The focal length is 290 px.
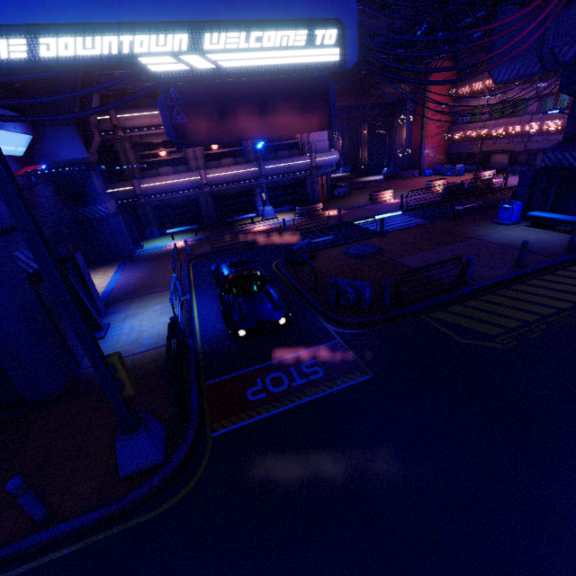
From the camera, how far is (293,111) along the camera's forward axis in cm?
446

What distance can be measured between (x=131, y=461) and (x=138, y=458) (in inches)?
4.7

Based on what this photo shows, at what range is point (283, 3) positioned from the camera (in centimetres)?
393

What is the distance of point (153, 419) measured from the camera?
6172 mm

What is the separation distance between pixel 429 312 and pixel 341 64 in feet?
26.1

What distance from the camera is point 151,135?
72.8 ft

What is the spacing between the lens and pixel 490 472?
5125mm

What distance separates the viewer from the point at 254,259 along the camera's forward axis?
12258 mm

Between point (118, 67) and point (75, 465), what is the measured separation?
735cm

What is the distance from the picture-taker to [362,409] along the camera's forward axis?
663cm

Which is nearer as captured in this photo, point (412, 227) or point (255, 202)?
point (412, 227)

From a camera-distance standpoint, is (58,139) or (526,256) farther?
(58,139)

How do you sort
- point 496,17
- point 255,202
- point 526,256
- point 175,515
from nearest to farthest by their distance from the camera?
point 175,515 < point 526,256 < point 496,17 < point 255,202

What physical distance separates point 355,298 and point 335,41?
24.0 feet

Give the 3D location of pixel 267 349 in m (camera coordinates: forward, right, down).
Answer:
(9.09, -0.64, 1.94)

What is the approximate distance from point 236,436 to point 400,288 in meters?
8.00

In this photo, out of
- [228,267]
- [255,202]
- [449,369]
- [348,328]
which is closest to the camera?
[449,369]

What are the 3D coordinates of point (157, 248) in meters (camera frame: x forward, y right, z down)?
(21.20, -9.64, -2.88)

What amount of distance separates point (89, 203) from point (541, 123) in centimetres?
3887

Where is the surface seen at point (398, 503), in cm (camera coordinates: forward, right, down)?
(486, 186, 364)

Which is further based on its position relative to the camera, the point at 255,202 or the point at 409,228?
the point at 255,202

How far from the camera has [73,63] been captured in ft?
11.5

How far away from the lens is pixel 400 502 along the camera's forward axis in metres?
4.87
